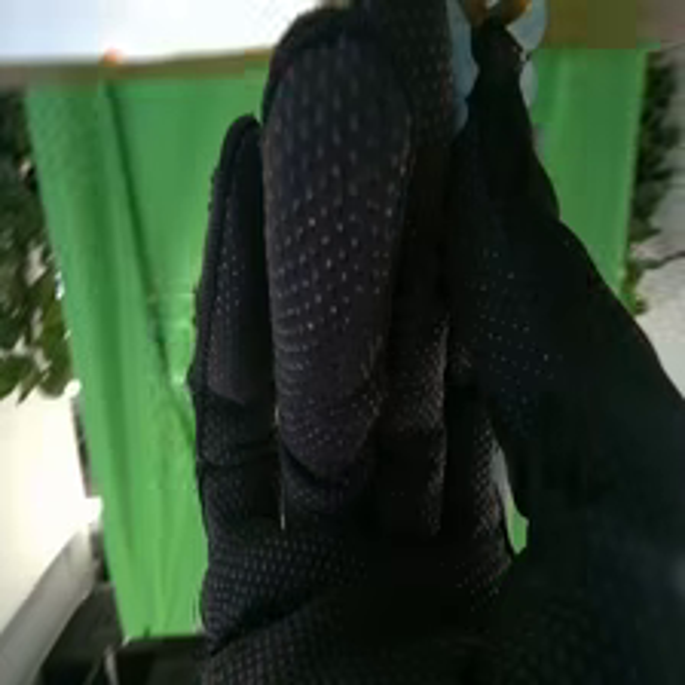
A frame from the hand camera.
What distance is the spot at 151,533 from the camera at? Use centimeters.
It's 128.7 cm away.
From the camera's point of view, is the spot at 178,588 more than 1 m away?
Yes
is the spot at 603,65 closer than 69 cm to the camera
No
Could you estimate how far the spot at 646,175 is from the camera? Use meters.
I'd estimate 2.317 m.
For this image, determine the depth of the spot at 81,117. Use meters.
Close to 1.075 m.
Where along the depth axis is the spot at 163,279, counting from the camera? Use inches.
Looks like 45.8 in.
